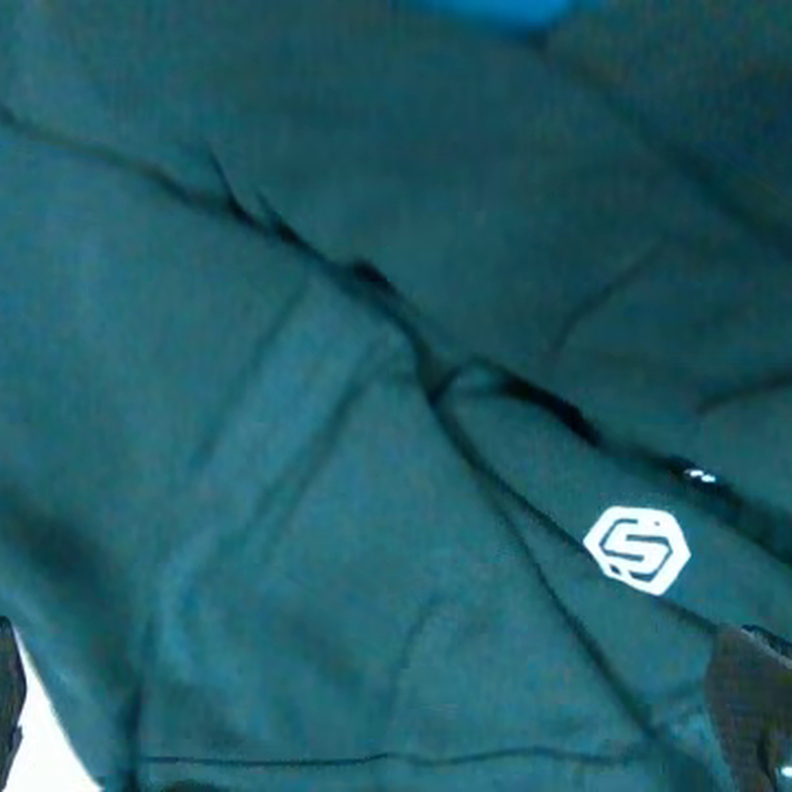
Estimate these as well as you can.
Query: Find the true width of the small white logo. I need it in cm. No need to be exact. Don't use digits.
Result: Two centimetres
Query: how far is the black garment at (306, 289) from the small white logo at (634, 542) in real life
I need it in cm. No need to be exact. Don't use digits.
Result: Eleven centimetres
